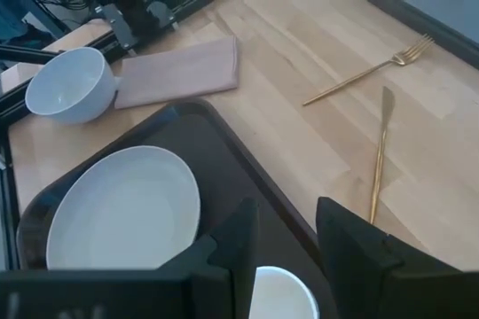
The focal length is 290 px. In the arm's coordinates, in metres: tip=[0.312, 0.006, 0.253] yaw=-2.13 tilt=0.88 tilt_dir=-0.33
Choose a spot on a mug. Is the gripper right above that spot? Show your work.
Mug: pixel (278, 297)
Going straight down, the gripper lands at: (333, 279)
Offset right in the image ≈ -0.048 m
Offset up in the image ≈ -0.022 m
Image right, in the arm's axes = (cos(yaw), sin(yaw)) = (cos(-2.13), sin(-2.13)) = (-0.531, -0.848)
Image up, in the arm's axes = (-sin(yaw), cos(yaw)) = (0.848, -0.531)
Move = offset right × image right + offset up × image up = -0.048 × (-0.531, -0.848) + (-0.022) × (0.848, -0.531) = (0.007, 0.052) m
New position = tip + move = (0.312, 0.006) + (0.007, 0.052) = (0.319, 0.058) m
Distance to move = √(0.007² + 0.052²) = 0.052 m
Lined up (within 0.02 m)? 0.052 ≥ 0.02, so no
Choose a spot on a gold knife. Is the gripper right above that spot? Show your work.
Gold knife: pixel (380, 151)
Going straight down, the gripper lands at: (333, 279)
Offset right in the image ≈ 0.082 m
Offset up in the image ≈ 0.162 m
Image right, in the arm's axes = (cos(yaw), sin(yaw)) = (cos(-2.13), sin(-2.13)) = (-0.531, -0.848)
Image up, in the arm's axes = (-sin(yaw), cos(yaw)) = (0.848, -0.531)
Move = offset right × image right + offset up × image up = 0.082 × (-0.531, -0.848) + 0.162 × (0.848, -0.531) = (0.094, -0.156) m
New position = tip + move = (0.312, 0.006) + (0.094, -0.156) = (0.406, -0.150) m
Distance to move = √(0.094² + (-0.156)²) = 0.182 m
Lined up (within 0.02 m)? 0.182 ≥ 0.02, so no
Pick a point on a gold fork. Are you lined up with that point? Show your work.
Gold fork: pixel (403, 58)
Going straight down, the gripper lands at: (333, 279)
Offset right in the image ≈ 0.143 m
Offset up in the image ≈ 0.321 m
Image right, in the arm's axes = (cos(yaw), sin(yaw)) = (cos(-2.13), sin(-2.13)) = (-0.531, -0.848)
Image up, in the arm's axes = (-sin(yaw), cos(yaw)) = (0.848, -0.531)
Move = offset right × image right + offset up × image up = 0.143 × (-0.531, -0.848) + 0.321 × (0.848, -0.531) = (0.196, -0.292) m
New position = tip + move = (0.312, 0.006) + (0.196, -0.292) = (0.508, -0.286) m
Distance to move = √(0.196² + (-0.292)²) = 0.352 m
Lined up (within 0.02 m)? 0.352 ≥ 0.02, so no
